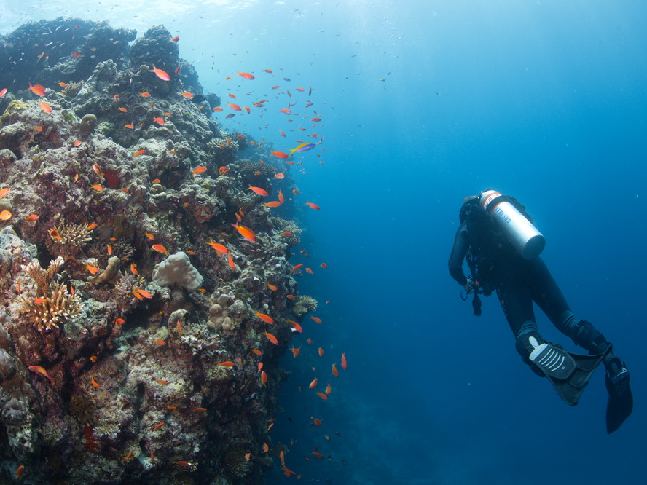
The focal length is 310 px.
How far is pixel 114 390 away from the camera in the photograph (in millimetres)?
4075

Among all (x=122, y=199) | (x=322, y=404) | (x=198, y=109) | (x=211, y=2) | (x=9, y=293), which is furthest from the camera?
(x=211, y=2)

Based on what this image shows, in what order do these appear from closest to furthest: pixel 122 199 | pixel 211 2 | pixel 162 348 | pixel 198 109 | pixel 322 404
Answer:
pixel 162 348
pixel 122 199
pixel 198 109
pixel 322 404
pixel 211 2

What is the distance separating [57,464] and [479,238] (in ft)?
25.3

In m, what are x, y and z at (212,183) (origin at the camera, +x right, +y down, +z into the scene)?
(-2.66, -1.40, 7.36)

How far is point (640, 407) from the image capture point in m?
41.0

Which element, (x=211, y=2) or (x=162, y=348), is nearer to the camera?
(x=162, y=348)

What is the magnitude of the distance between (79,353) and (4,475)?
1271mm

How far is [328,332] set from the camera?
21.2 metres

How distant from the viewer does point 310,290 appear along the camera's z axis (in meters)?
21.4

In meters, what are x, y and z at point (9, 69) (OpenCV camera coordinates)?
(-15.31, -8.43, 15.02)

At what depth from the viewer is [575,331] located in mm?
5762

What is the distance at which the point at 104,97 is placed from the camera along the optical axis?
9.24 metres

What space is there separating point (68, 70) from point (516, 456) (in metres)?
39.9

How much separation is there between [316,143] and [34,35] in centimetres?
1916

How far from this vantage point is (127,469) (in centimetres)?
398

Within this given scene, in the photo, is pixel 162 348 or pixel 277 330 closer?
pixel 162 348

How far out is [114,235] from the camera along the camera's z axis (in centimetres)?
539

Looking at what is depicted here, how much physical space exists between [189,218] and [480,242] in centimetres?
642

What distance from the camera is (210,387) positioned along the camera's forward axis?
4.73 m

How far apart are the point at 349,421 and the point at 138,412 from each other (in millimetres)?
18117

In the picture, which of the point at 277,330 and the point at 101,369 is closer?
the point at 101,369

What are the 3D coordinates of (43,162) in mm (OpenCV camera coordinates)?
(-4619, -1314, 5081)
